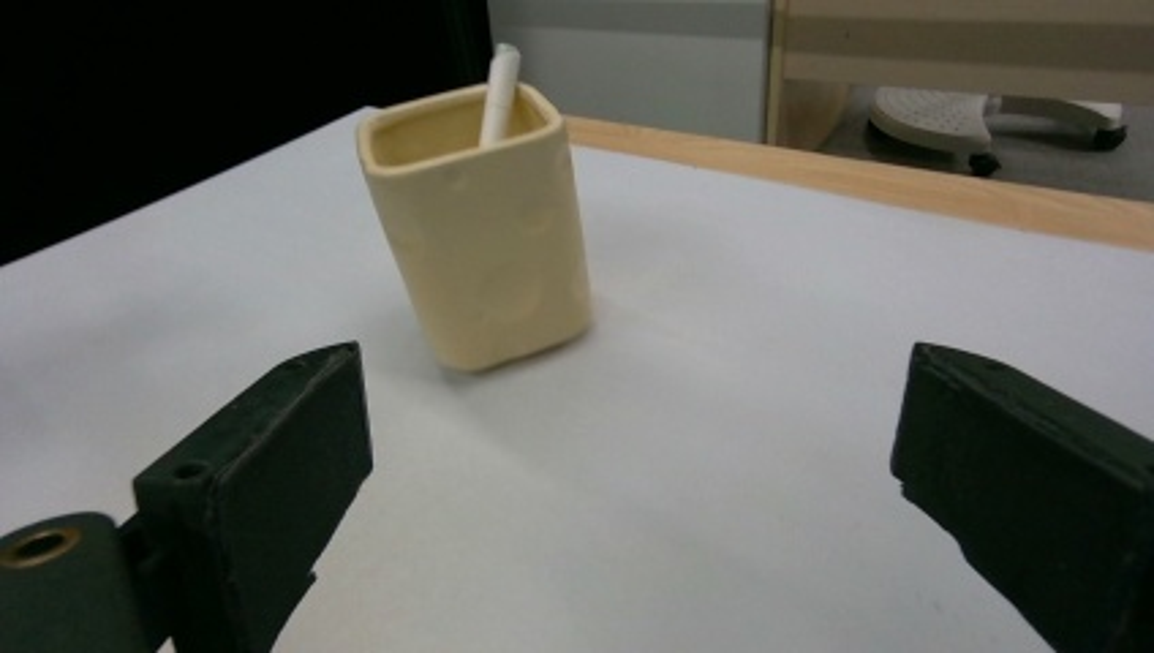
<question>Judging by the image, how wide do you think the cup is?
1. 79 mm 2. 130 mm</question>
<answer>1. 79 mm</answer>
<question>length the cup please
1. 217 mm 2. 364 mm 3. 130 mm</question>
<answer>3. 130 mm</answer>
<question>Can you estimate how far the stick at [499, 88] is from the cup at [480, 227]?
1. 72 mm 2. 118 mm</question>
<answer>1. 72 mm</answer>
